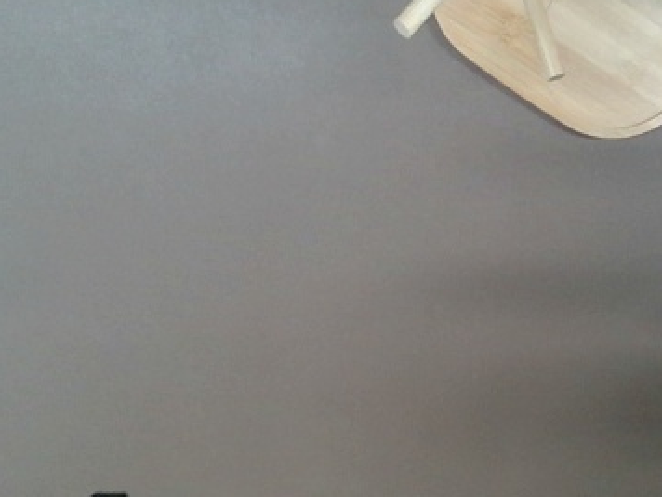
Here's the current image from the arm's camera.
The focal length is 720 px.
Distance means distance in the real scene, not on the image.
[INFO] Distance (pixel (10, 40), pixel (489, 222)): 389 mm
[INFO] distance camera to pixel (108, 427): 633 mm
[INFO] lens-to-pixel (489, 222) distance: 562 mm
